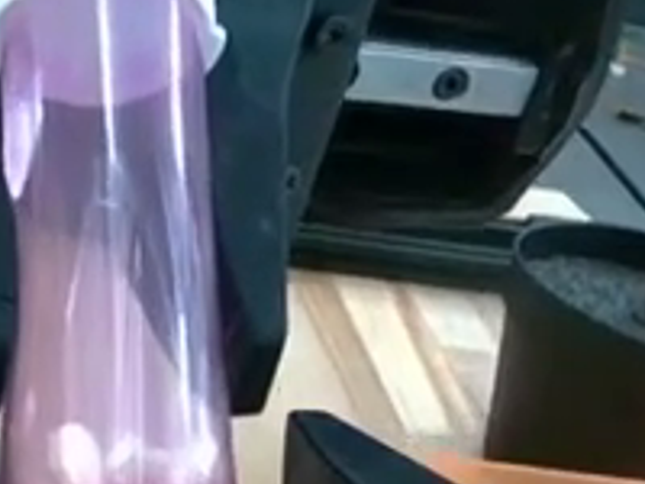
Kindly provide the distance between the spot at pixel (85, 37) and the spot at pixel (227, 414). (Unit: millimetres)

I get 42 mm.

Depth ordering question: the spot at pixel (227, 414) in front of the spot at pixel (237, 137) relative to the camera? Answer yes or no.

Yes

How far away from the viewer does the spot at pixel (262, 33) sit? (Unit: millimetres)

I'd estimate 136 mm.

Quick one: the spot at pixel (407, 133) or the spot at pixel (85, 37), which is farther out from the camera?

It would be the spot at pixel (407, 133).

What margin of depth does the spot at pixel (582, 101) have over the spot at pixel (278, 91)? (Unit: millimetres)

Around 62 mm deeper.

Say how far the spot at pixel (278, 91) is from the spot at pixel (237, 137). (Unit: millimetres)

roughly 13 mm

How far from the spot at pixel (582, 101) is the spot at pixel (407, 133)? (Unit: millimetres)

It comes to 30 mm.

